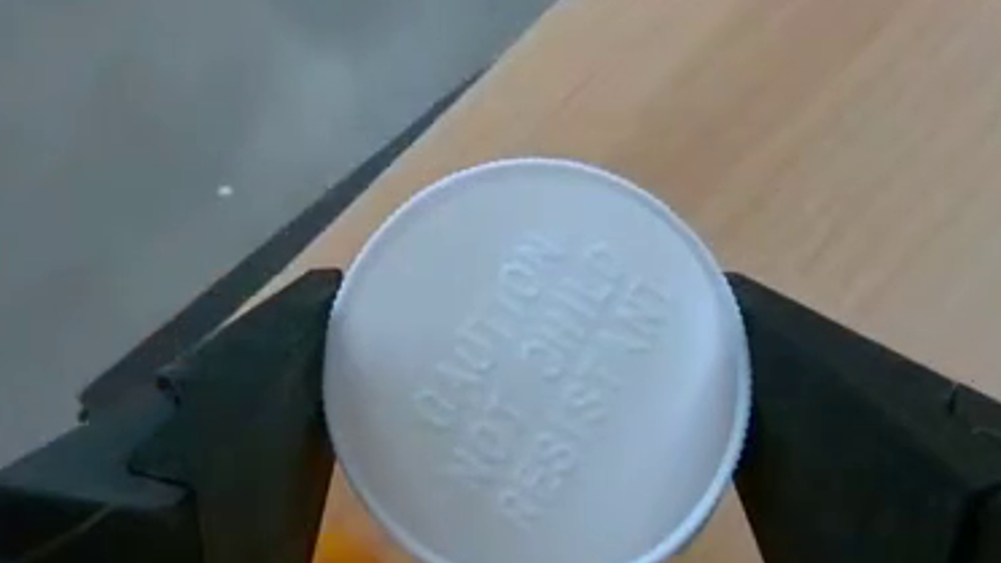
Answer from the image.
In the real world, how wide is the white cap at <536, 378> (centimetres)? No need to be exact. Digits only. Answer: 5
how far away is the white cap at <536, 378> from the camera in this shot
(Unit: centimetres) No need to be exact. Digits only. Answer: 9
